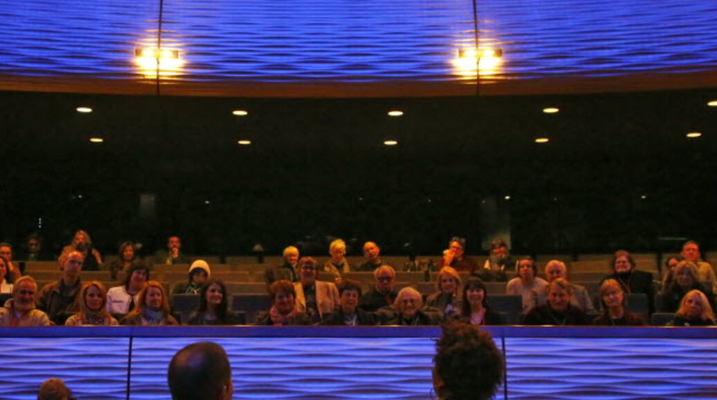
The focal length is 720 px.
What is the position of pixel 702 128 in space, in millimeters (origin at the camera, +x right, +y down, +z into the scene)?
(3764, -771, 8235)

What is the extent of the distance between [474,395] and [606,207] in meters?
9.94

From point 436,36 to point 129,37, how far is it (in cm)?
272

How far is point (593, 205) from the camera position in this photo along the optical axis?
11.3m

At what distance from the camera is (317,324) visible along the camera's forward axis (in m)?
4.73

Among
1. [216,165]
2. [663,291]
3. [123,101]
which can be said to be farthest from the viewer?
[216,165]

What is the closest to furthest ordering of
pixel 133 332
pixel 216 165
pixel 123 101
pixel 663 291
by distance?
pixel 133 332 < pixel 663 291 < pixel 123 101 < pixel 216 165

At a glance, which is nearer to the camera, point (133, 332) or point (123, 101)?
point (133, 332)

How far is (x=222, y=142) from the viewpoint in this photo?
28.7ft

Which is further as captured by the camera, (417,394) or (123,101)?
(123,101)

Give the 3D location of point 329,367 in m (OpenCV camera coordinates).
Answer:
(-0.16, 0.94, 3.98)

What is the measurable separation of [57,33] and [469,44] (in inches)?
142

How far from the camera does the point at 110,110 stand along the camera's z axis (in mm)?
7135

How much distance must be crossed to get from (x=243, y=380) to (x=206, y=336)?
0.32m

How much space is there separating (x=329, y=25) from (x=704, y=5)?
10.5 feet

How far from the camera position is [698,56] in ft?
20.8

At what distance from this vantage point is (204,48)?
6419 mm

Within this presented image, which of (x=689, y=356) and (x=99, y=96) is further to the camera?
(x=99, y=96)

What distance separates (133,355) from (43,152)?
6.60 meters

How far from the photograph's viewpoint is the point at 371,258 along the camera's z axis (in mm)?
7753

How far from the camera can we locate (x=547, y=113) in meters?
7.45

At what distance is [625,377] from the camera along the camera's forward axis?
13.2ft

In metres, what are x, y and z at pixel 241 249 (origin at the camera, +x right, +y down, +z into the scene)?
(-1.85, 0.78, 11.21)
